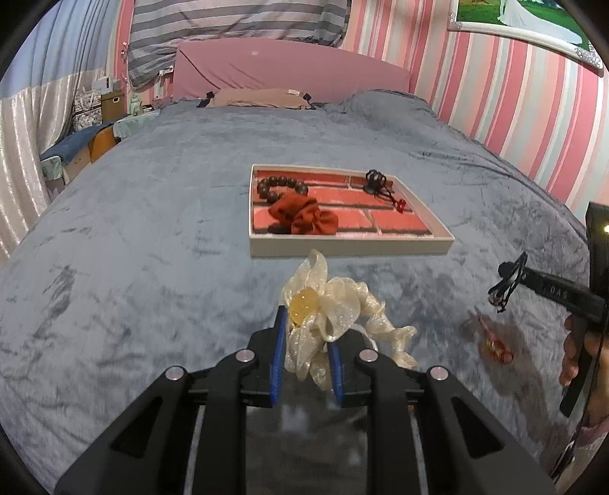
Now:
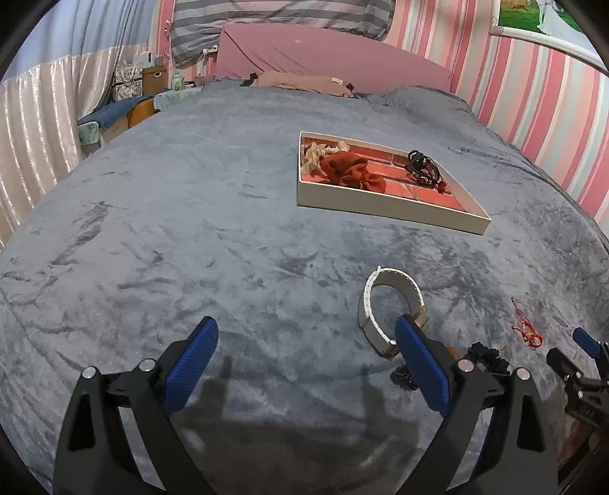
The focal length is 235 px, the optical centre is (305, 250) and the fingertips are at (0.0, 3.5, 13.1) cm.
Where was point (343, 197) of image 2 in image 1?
[294, 245]
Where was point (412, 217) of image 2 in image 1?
[369, 252]
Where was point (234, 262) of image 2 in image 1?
[195, 332]
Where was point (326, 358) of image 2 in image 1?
[291, 416]
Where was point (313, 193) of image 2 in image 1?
[264, 245]
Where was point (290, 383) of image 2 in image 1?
[261, 440]
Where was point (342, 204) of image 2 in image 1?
[295, 251]
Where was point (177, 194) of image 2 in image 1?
[134, 255]
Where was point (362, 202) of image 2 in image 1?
[315, 246]
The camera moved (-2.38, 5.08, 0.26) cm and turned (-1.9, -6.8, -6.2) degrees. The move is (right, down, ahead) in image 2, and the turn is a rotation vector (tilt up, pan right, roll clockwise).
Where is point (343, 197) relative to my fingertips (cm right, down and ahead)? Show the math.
Match in image 1: (294, 245)
Lens distortion: small
Corrected for the turn = (294, 245) rotated by (1.9, 6.8, 6.2) degrees = (323, 238)
Disparity in y = 238 - 197 = 41 px
Pixels from centre = 238 - 250 = -12 px
Depth = (focal length · move down - pixels from centre · move ahead) / disparity = (235 · 5.08 - (-12) · 0.26) / 41 = (1193.8 - (-3.12)) / 41 = 1196.92 / 41 = 29.2 cm
Right of the camera = (x - centre x) · depth / focal length = (343 - 305) · 29.2 / 235 = 4.7 cm
Down from the camera = (y - centre y) · depth / focal length = (197 - 250) · 29.2 / 235 = -6.6 cm
Offset = (right, down, depth) - fingertips = (4.7, -6.6, 29.2) - (0.0, 3.5, 13.1) = (4.7, -10.1, 16.1) cm
Would closing now pinch that exact spot? no
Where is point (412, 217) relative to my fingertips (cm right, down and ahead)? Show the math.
Match in image 1: (369, 252)
Lens distortion: too large to triangulate
Estimated depth ≈ 30.1 cm
Right of the camera ≈ 14.8 cm
Down from the camera ≈ -4.6 cm
Offset = (right, down, depth) - fingertips = (14.8, -4.6, 30.1) - (0.0, 3.5, 13.1) = (14.8, -8.1, 17.0) cm
Would closing now pinch that exact spot? no
